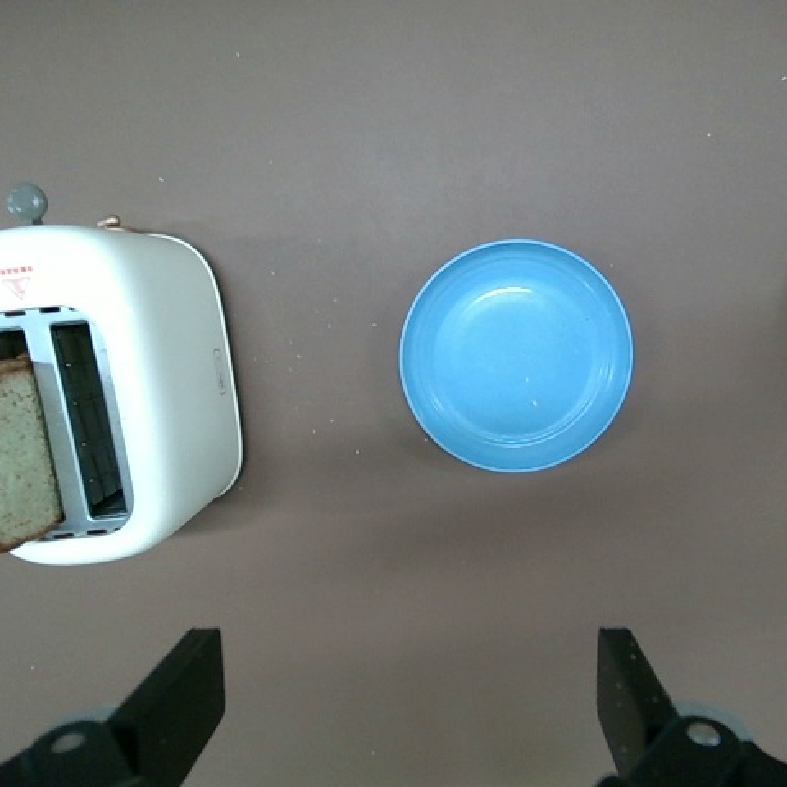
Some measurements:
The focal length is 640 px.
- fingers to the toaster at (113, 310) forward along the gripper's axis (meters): 0.238
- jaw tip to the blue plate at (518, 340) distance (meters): 0.412
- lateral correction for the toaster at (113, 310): left
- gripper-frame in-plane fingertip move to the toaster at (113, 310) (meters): left: 0.201; up: 0.098
